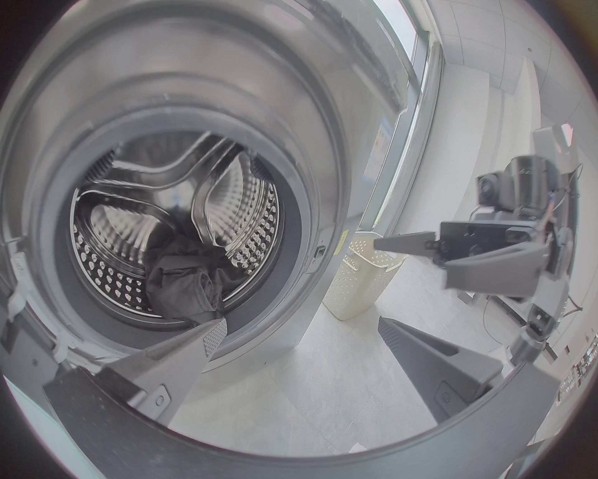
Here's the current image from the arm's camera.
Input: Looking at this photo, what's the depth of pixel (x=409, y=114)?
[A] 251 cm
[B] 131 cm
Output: B
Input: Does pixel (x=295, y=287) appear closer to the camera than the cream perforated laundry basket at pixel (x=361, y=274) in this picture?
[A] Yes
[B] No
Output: A
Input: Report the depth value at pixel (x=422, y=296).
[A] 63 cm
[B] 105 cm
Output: B
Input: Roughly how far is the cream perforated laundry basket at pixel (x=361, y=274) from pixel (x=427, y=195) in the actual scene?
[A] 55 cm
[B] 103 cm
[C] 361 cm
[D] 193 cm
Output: D
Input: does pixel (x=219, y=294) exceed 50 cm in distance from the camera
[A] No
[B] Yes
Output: A
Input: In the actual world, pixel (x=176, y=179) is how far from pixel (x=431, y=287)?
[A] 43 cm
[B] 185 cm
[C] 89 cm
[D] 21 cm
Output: B
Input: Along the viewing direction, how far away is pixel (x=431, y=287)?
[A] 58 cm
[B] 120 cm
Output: B
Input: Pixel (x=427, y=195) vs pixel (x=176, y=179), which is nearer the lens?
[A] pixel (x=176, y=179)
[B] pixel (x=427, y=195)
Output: A
